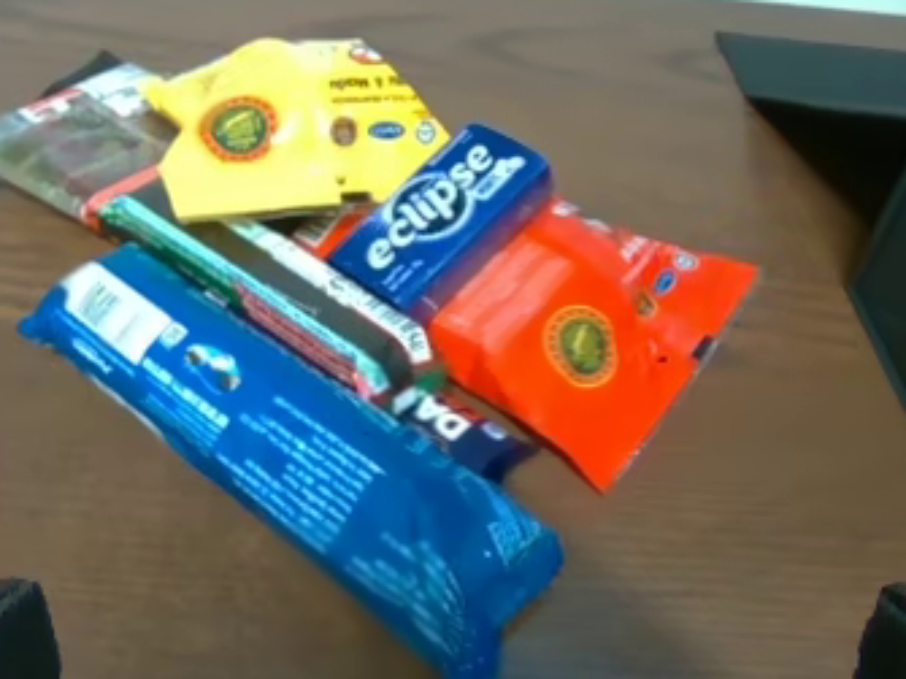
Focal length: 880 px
Q: I'm curious how long the blue bar located at (296,466) is. (Unit: mm) No need to be exact.
A: 167 millimetres
Q: Teleop here, how wide is the blue bar located at (296,466) so I can set the jaws, in mm? No need to be exact.
A: 42 millimetres
Q: Tell me how far into the scene the blue bar located at (296,466) sits, measured from the camera. (Unit: mm) No need to be exact.
A: 236 millimetres
